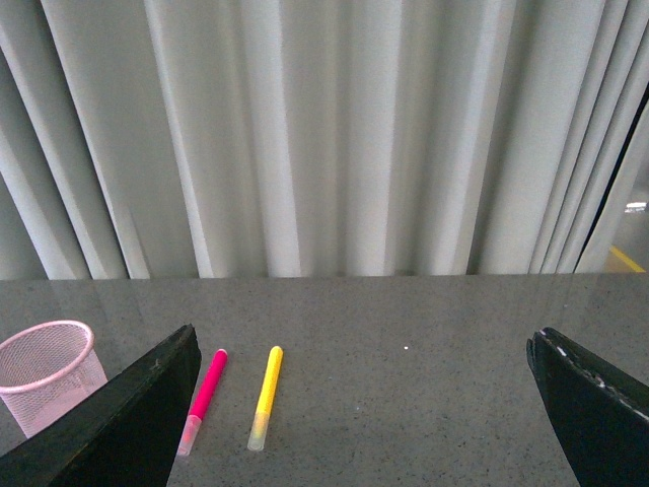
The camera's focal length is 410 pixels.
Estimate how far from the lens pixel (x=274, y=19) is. 461 mm
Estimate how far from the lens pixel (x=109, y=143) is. 546 mm
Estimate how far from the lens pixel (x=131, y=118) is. 564 mm
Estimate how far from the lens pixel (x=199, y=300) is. 610 mm
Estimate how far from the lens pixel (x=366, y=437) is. 400 mm
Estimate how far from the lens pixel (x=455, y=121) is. 544 mm
